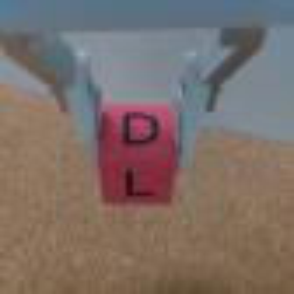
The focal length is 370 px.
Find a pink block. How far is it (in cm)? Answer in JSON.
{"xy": [138, 152], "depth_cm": 16.7}
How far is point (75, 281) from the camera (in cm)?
27.4
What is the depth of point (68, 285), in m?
0.272
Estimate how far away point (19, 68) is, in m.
0.428
